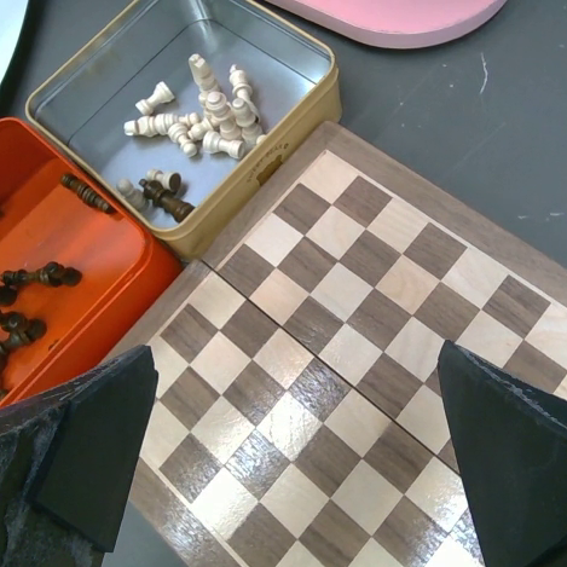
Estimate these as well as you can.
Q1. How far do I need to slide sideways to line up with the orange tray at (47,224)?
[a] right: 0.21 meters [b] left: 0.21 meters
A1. [b]

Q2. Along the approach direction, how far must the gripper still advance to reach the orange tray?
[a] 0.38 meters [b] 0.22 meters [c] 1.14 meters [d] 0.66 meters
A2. [b]

